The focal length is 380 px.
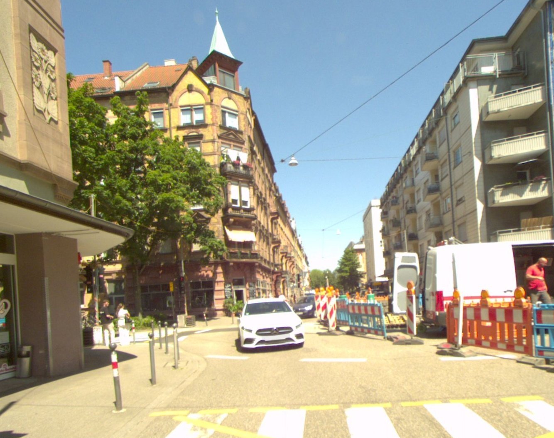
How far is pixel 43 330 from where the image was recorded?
756 centimetres

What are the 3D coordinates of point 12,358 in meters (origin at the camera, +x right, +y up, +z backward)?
(-4.83, -2.58, -7.00)

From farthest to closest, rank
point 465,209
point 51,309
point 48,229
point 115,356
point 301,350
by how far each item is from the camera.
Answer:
point 465,209 > point 115,356 > point 301,350 > point 51,309 > point 48,229

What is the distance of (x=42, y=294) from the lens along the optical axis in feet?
25.5

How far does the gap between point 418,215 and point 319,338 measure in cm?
2998

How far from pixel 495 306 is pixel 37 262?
10.3m

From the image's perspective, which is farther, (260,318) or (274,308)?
(274,308)

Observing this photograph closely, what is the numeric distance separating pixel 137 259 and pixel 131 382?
19.6m

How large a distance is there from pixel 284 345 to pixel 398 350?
2.98 metres

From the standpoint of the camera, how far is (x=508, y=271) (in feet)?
30.1

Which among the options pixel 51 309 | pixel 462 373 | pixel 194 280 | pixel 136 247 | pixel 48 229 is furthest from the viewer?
pixel 194 280

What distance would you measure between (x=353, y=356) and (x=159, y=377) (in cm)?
446

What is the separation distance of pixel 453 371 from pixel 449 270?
12.0 ft

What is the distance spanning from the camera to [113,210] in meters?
17.8

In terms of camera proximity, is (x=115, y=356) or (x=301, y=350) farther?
(x=115, y=356)

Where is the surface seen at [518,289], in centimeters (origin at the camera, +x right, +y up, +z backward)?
(618, -174, -900)

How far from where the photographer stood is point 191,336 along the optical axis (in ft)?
55.8

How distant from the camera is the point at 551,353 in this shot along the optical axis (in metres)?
7.52

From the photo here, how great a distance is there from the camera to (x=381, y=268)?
234 feet

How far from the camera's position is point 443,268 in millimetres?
9579

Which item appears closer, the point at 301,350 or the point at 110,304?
the point at 301,350

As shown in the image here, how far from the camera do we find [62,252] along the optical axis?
854 cm

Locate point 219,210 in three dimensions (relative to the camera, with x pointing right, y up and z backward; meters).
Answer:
(-3.90, 0.38, -27.31)
